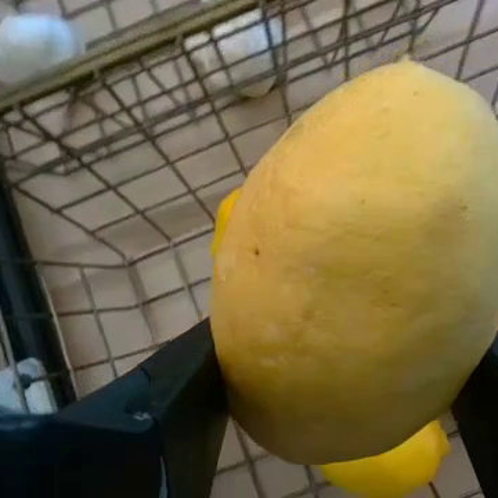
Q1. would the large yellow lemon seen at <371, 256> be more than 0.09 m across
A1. No.

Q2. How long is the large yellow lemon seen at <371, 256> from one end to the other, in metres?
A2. 0.074 m.

